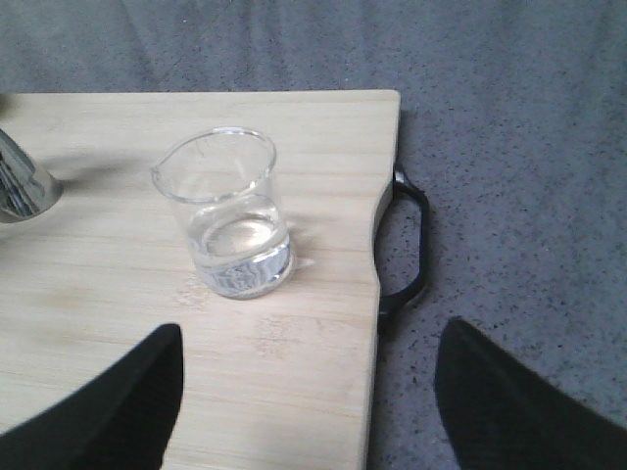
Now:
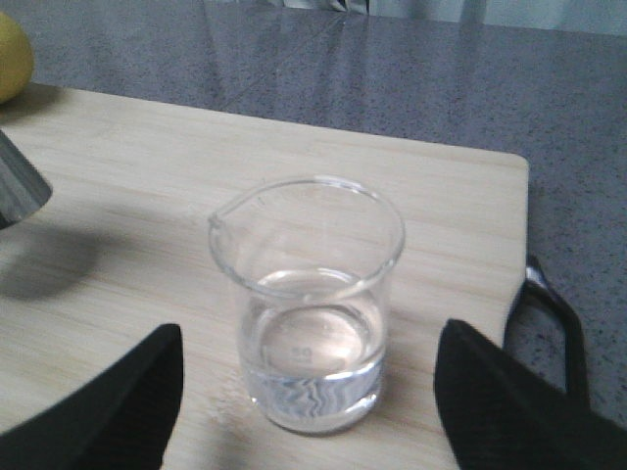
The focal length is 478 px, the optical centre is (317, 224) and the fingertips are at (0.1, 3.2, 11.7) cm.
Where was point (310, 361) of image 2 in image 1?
[240, 249]
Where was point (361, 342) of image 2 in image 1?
[271, 232]
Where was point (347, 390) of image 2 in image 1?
[266, 265]
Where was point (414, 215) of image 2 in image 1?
[313, 149]
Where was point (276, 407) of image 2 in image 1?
[223, 286]
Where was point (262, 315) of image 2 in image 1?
[205, 232]
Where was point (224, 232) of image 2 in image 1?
[163, 175]
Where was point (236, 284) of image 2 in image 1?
[178, 202]
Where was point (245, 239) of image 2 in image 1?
[179, 179]
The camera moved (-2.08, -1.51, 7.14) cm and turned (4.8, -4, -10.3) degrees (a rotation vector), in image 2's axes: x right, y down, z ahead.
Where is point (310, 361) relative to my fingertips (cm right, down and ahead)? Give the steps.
Match in image 1: (240, 249)
Lens distortion: small
Corrected for the turn = (240, 249) rotated by (-4.8, 4, 10.3) degrees = (267, 278)
Parallax in y = 278 - 361 = -83 px
Pixels from centre = 278 - 224 = 54 px
Depth = (focal length * move down - pixels from centre * move ahead) / parallax = (478 * (-1.51) - 54 * 7.14) / (-83) = (-721.78 - 385.56) / (-83) = -1107.34 / (-83) = 13.3 cm
Right of the camera = (x - centre x) * depth / focal length = (310 - 317) * 13.3 / 478 = -0.2 cm
Down from the camera = (y - centre y) * depth / focal length = (361 - 224) * 13.3 / 478 = 3.8 cm
From the fingertips = (right, down, depth) - fingertips = (-0.2, 3.8, 13.3) - (0.1, 3.2, 11.7) = (-0.3, 0.6, 1.6) cm
If I closed now, would that point be between the fingertips? maybe
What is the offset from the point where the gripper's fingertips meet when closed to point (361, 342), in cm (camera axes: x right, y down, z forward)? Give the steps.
Match in image 1: (271, 232)
Lens distortion: small
Corrected for the turn = (271, 232) rotated by (-4.8, 4, 10.3) degrees = (300, 266)
Parallax in y = 266 - 342 = -76 px
Pixels from centre = 266 - 224 = 42 px
Depth = (focal length * move down - pixels from centre * move ahead) / parallax = (478 * (-1.51) - 42 * 7.14) / (-76) = (-721.78 - 299.88) / (-76) = -1021.66 / (-76) = 13.4 cm
Right of the camera = (x - centre x) * depth / focal length = (361 - 317) * 13.4 / 478 = 1.2 cm
Down from the camera = (y - centre y) * depth / focal length = (342 - 224) * 13.4 / 478 = 3.3 cm
From the fingertips = (right, down, depth) - fingertips = (1.2, 3.3, 13.4) - (0.1, 3.2, 11.7) = (1.1, 0.1, 1.7) cm
If I closed now, would that point be between the fingertips? no
